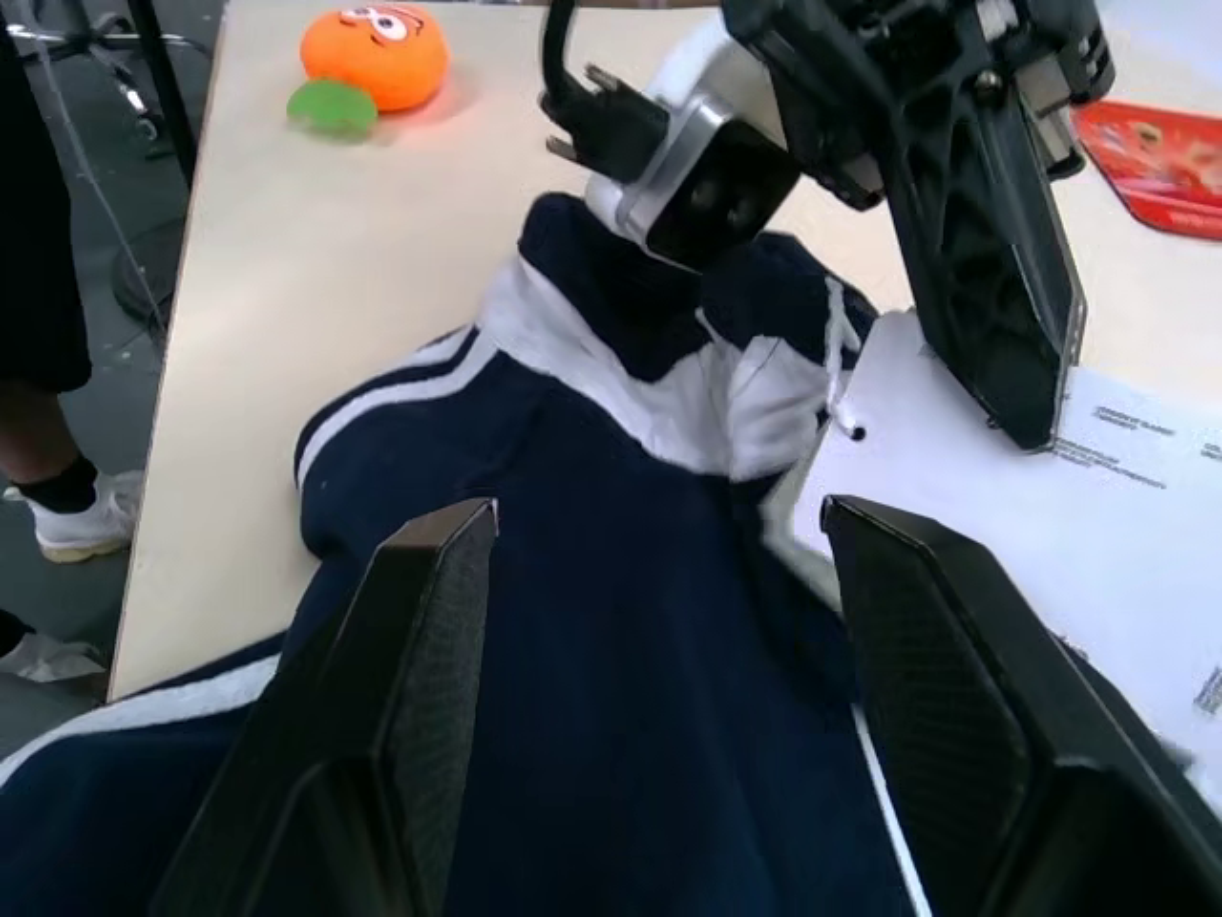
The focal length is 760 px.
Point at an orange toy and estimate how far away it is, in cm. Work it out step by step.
Position in the image: (384, 48)
Endpoints: (302, 57), (447, 57)
Span in pixels = 447 - 302 = 145 px
True span ≈ 8.1 cm
Depth = focal length * true span / span in pixels = 760 * 8.1 / 145 = 42.5 cm
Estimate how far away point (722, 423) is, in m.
0.233
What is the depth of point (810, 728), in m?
0.184
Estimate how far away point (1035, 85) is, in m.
0.156
